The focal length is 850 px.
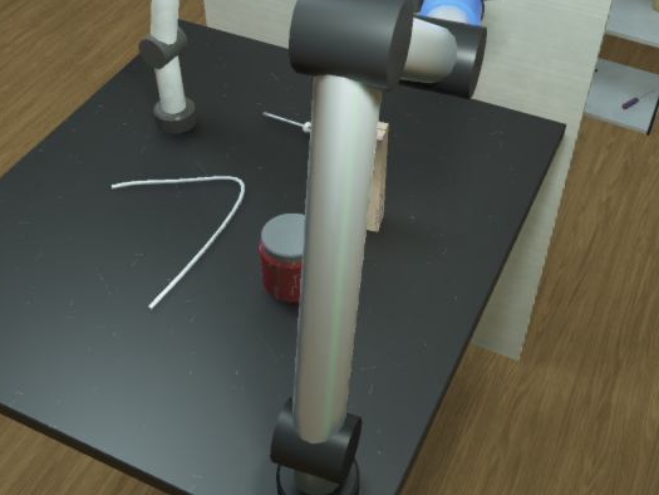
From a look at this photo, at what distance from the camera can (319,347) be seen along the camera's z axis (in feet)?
2.60

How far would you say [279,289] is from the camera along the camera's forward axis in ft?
3.76

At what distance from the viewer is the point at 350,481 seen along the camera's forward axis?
944mm

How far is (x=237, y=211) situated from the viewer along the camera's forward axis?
1.29 metres

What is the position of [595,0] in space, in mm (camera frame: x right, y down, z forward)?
(435, -403, 1378)

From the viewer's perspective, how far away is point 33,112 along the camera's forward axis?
9.124ft

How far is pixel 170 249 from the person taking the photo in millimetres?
1236

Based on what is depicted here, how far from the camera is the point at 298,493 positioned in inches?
36.80

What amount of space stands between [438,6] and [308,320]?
36.2 centimetres

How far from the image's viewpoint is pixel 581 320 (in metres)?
2.17

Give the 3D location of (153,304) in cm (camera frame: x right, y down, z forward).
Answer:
(-24.0, 7.8, 115.9)

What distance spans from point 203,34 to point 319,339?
100.2cm

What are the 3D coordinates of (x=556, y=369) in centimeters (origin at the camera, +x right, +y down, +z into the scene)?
(55.3, 29.8, 206.7)

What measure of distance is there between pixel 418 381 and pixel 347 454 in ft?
0.77

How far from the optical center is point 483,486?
73.12 inches

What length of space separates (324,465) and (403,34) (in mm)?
446

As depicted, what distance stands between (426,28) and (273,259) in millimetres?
461

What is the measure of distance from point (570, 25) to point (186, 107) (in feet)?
2.17
